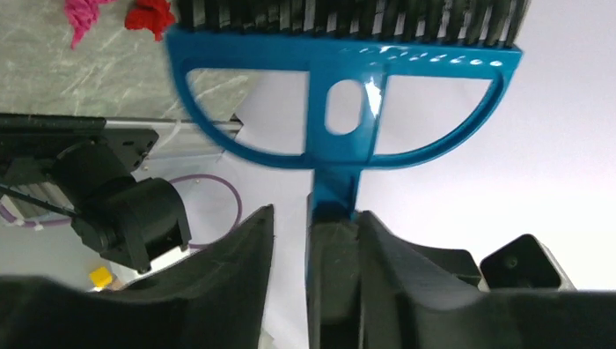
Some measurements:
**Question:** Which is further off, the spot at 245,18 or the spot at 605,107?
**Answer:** The more distant is the spot at 605,107.

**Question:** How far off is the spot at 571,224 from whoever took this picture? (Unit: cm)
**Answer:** It's 48.7 cm away.

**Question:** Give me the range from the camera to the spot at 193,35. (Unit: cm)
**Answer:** It's 10.4 cm away.

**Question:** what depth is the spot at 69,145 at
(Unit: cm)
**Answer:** Estimated at 39.9 cm.

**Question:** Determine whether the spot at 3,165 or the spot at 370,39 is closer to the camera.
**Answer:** That would be the spot at 370,39.

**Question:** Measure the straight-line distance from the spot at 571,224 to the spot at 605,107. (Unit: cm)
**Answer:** Close to 15.8 cm.

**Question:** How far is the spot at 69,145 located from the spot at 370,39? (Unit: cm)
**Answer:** Roughly 39.1 cm.

